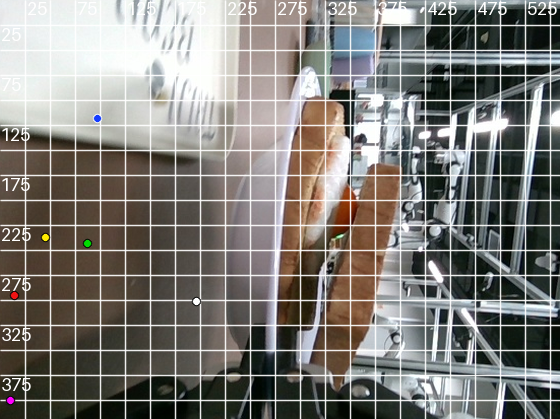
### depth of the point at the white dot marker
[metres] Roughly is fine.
The distance from the camera to the point at the white dot marker comes out to 0.28 m.

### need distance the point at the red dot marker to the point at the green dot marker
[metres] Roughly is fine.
The real-world distance between the point at the red dot marker and the point at the green dot marker is approximately 0.04 m.

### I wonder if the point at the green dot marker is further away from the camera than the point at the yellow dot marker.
yes

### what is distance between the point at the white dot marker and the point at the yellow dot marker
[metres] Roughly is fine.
As the crow flies, the point at the white dot marker to the point at the yellow dot marker is 0.15 m.

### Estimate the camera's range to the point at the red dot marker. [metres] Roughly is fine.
From the lens, the point at the red dot marker is about 0.13 m away.

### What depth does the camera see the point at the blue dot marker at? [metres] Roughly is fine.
Judging by eye, the point at the blue dot marker is 0.16 m from the camera.

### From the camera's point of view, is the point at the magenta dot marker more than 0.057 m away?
yes

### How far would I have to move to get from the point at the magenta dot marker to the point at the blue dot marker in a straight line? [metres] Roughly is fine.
The point at the magenta dot marker and the point at the blue dot marker are 0.10 m apart.

